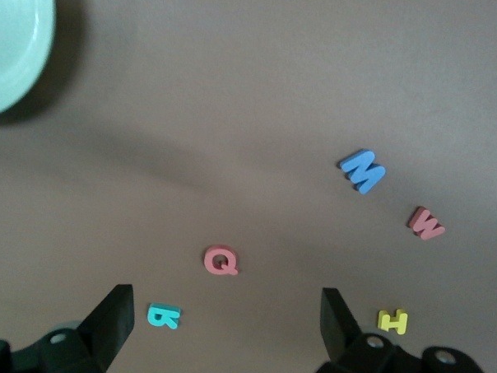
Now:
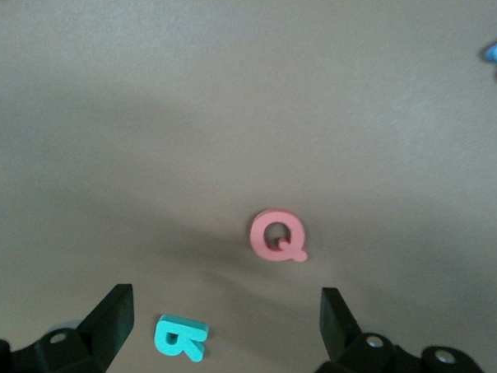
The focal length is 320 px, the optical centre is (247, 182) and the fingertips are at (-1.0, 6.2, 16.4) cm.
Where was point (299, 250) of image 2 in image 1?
[233, 269]
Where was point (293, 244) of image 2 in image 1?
[229, 266]
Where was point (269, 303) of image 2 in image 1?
[217, 296]
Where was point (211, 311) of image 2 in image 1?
[182, 300]
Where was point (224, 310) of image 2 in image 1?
[189, 299]
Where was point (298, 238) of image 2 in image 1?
[232, 263]
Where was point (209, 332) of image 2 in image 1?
[181, 312]
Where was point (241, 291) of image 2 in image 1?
[199, 290]
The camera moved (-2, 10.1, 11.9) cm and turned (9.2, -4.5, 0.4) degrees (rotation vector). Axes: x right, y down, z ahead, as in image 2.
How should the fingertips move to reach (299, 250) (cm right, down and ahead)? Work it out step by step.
In image 1: (233, 269)
Lens distortion: small
Without the rotation = (233, 269) rotated by (-9.2, 4.5, -0.4) degrees = (259, 327)
Disparity in y = 327 - 250 = 77 px
Pixels from centre = 327 - 182 = 145 px
Depth = (focal length * move down - pixels from centre * move ahead) / disparity = (320 * 10.1 - 145 * 11.9) / 77 = (3232 - 1725.5) / 77 = 1506.5 / 77 = 19.6 cm
Right of the camera = (x - centre x) * depth / focal length = (299 - 247) * 19.6 / 320 = 3.2 cm
Down from the camera = (y - centre y) * depth / focal length = (250 - 182) * 19.6 / 320 = 4.2 cm
Offset = (right, down, depth) - fingertips = (3.2, 4.2, 19.6) - (-1.0, 6.2, 16.4) = (4.2, -2.0, 3.2) cm
Would closing now pinch that exact spot? no
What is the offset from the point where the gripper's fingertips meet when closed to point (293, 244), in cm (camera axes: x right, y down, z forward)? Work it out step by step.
In image 1: (229, 266)
Lens distortion: small
Without the rotation = (229, 266) rotated by (-9.2, 4.5, -0.4) degrees = (255, 324)
Disparity in y = 324 - 244 = 80 px
Pixels from centre = 324 - 182 = 142 px
Depth = (focal length * move down - pixels from centre * move ahead) / disparity = (320 * 10.1 - 142 * 11.9) / 80 = (3232 - 1689.8) / 80 = 1542.2 / 80 = 19.3 cm
Right of the camera = (x - centre x) * depth / focal length = (293 - 247) * 19.3 / 320 = 2.8 cm
Down from the camera = (y - centre y) * depth / focal length = (244 - 182) * 19.3 / 320 = 3.7 cm
Offset = (right, down, depth) - fingertips = (2.8, 3.7, 19.3) - (-1.0, 6.2, 16.4) = (3.8, -2.5, 2.9) cm
Would closing now pinch that exact spot? no
